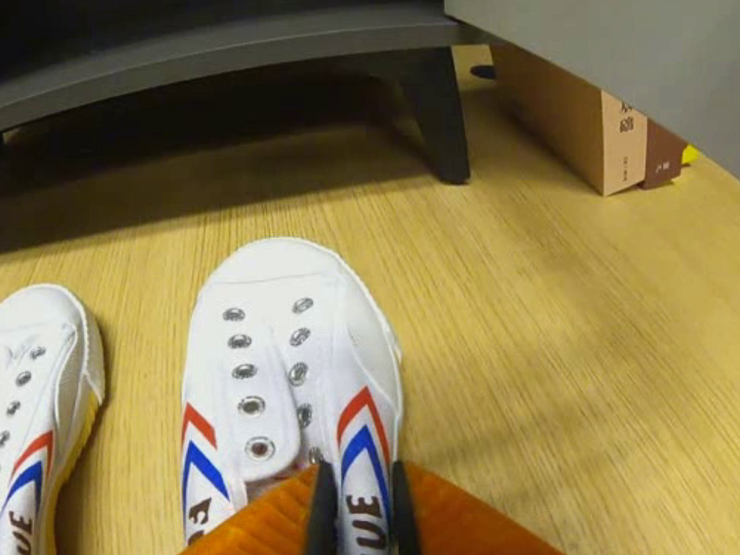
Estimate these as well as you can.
farther item, the brown cardboard box seen at 588,130 vs the surface at 526,467: brown cardboard box seen at 588,130
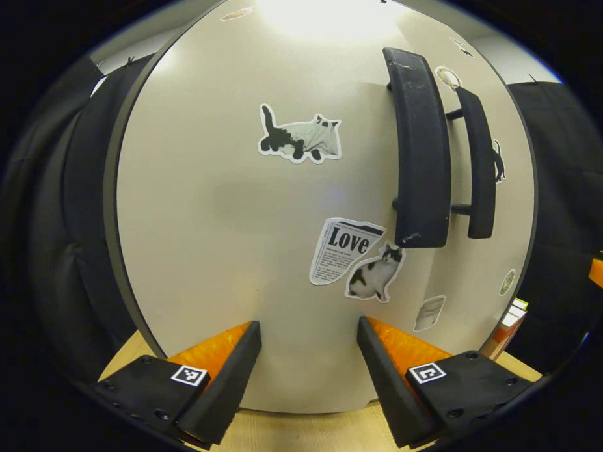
farther item, the surface at 465,274 vs the surface at 170,199: surface at 465,274
